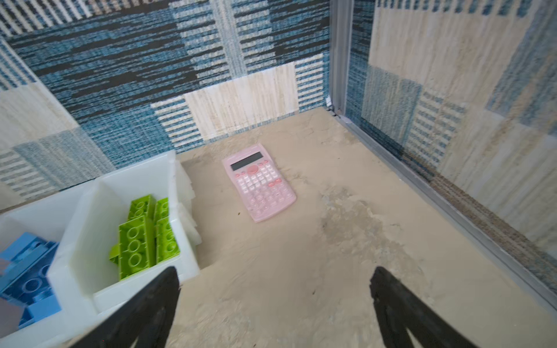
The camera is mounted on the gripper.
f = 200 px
lens-to-green legos located at column 141, row 238 distance: 242 millimetres
the green legos located at column 141, row 238 side relative to gripper (left/right): Left
